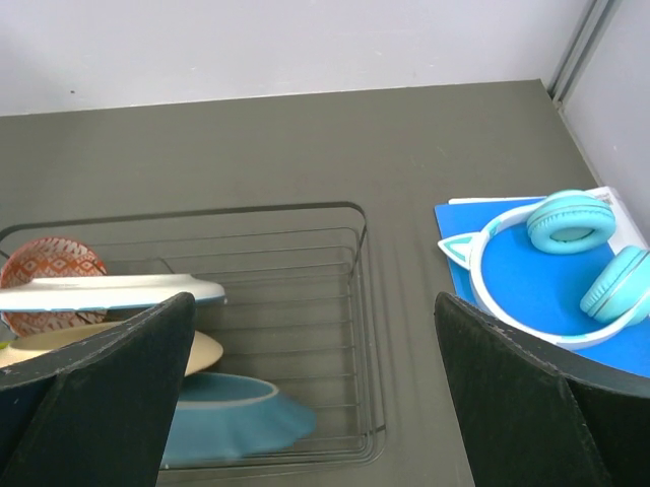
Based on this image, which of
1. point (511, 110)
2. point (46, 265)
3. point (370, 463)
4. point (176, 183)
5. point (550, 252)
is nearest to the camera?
point (370, 463)

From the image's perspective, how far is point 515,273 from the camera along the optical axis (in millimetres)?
480

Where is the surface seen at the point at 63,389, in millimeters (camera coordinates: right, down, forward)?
(-48, 26, 72)

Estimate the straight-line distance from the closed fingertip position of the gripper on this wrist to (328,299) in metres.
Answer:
0.338

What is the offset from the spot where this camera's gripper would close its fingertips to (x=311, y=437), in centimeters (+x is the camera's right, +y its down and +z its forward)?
(-1.0, 17.4, 25.3)

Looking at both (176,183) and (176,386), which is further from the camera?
(176,183)

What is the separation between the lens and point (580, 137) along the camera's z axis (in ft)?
2.091

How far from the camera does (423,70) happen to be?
0.678m

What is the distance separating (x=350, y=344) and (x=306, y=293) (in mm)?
84

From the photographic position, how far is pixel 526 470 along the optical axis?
0.278ft

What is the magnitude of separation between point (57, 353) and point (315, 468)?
0.359 m

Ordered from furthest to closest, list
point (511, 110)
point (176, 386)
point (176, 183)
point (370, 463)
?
point (511, 110) > point (176, 183) > point (370, 463) > point (176, 386)

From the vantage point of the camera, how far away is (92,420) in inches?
3.22

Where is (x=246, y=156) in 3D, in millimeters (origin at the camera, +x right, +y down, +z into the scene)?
(-124, -143, 630)

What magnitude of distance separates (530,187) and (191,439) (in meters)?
0.530

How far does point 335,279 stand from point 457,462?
0.771 feet

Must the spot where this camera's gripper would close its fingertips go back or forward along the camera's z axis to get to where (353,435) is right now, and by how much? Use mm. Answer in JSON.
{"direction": "forward", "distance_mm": 252}

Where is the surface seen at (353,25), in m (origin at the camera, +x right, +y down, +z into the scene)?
(0.045, -0.342, 0.611)

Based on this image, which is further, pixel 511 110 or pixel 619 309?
pixel 511 110

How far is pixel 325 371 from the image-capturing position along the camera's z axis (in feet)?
1.436

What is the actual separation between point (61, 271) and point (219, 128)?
34.4cm

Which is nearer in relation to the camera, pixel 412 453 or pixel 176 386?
pixel 176 386

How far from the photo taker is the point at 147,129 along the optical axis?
2.240 feet

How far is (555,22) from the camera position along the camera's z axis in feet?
2.016

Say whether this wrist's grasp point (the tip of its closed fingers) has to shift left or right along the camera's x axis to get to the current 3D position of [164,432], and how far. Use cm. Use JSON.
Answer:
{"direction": "left", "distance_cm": 4.5}

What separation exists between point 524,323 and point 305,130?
43.3cm

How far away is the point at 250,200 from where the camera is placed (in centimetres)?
58.0
